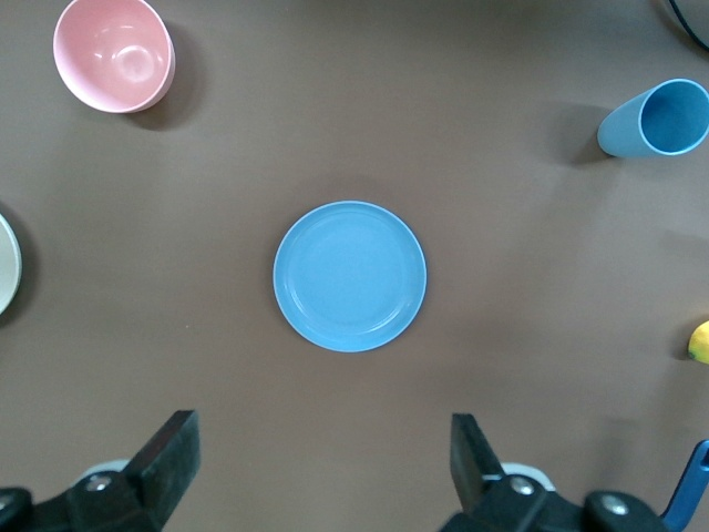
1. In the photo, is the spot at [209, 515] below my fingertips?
Yes
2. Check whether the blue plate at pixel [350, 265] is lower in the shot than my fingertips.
No
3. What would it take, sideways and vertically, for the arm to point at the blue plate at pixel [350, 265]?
Right 0.6 centimeters, then up 1.5 centimeters
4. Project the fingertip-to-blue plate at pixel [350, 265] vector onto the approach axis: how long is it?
41.5 centimeters
